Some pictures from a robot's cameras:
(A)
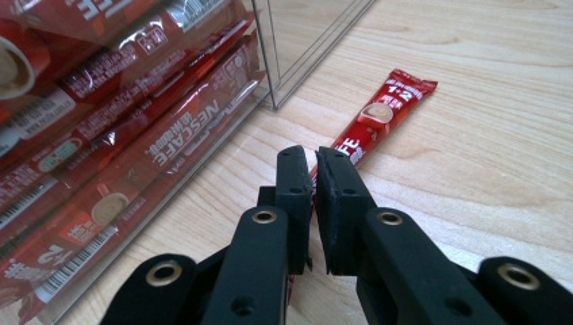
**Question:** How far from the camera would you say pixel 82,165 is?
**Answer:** 0.099 m

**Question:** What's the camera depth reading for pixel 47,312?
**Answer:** 0.109 m

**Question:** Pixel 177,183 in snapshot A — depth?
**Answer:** 0.138 m

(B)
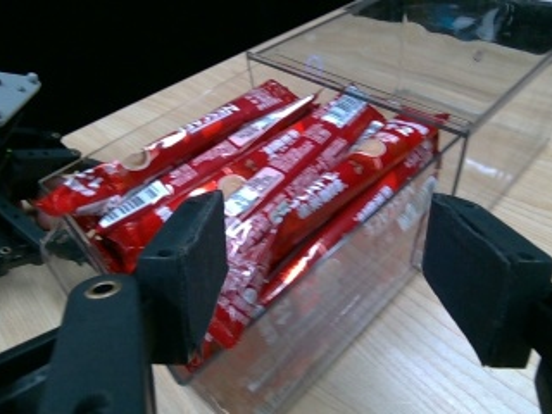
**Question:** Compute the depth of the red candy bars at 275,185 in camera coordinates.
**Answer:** 0.159 m

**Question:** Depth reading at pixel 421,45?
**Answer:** 0.348 m

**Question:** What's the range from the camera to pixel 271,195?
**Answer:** 0.157 m

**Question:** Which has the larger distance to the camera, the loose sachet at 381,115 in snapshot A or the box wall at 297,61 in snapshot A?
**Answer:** The box wall

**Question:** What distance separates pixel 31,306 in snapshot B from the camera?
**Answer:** 0.267 m

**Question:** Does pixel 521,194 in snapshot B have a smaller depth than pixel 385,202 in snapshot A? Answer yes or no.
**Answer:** No

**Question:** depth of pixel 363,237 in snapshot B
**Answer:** 0.152 m

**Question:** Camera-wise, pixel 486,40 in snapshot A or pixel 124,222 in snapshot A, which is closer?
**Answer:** Pixel 124,222 in snapshot A

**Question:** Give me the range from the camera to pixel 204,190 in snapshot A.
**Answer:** 0.145 m

